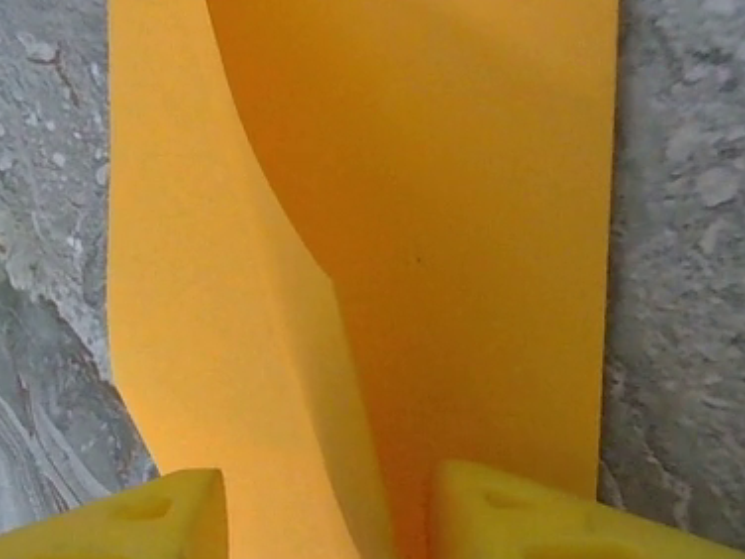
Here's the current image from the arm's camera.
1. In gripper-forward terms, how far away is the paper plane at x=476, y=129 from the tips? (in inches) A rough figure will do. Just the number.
1
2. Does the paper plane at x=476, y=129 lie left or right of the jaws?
right
